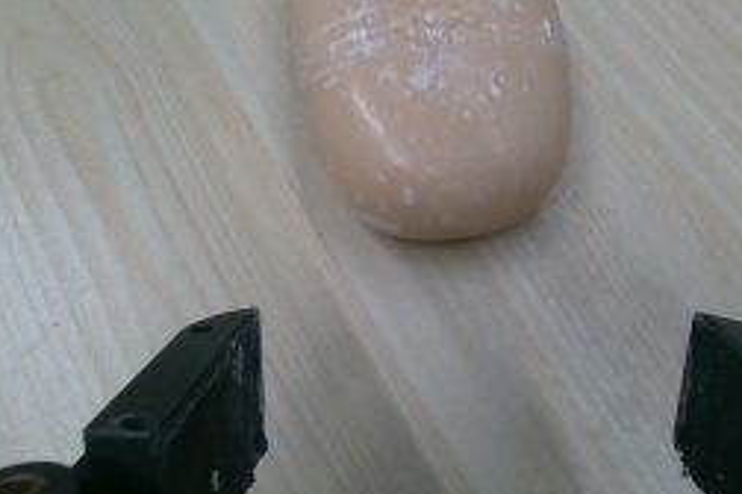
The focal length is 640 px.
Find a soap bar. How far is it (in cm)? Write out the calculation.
Pixel: (425, 83)
Endpoints: (301, 95), (569, 95)
Apparent size = 569 − 301 = 268 px
Physical size ≈ 5.4 cm
Distance from the camera = focal length × physical size ÷ apparent size = 640 × 5.4 ÷ 268 = 12.9 cm
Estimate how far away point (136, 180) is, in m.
0.15
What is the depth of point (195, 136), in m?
0.15
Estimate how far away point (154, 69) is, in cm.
15.3
